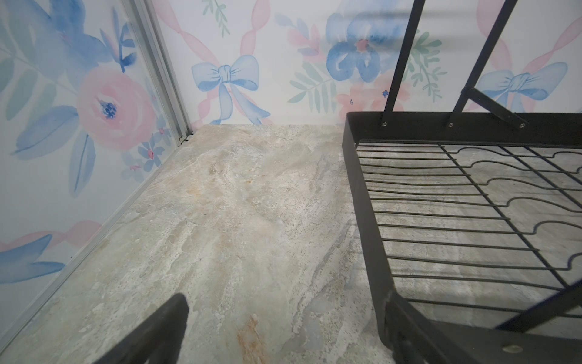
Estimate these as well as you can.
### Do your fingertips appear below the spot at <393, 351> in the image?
No.

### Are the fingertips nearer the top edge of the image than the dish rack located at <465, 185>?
No.

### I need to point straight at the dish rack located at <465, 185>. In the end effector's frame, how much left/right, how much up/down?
Right 251 mm and down 36 mm.

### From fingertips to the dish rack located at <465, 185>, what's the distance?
About 315 mm.

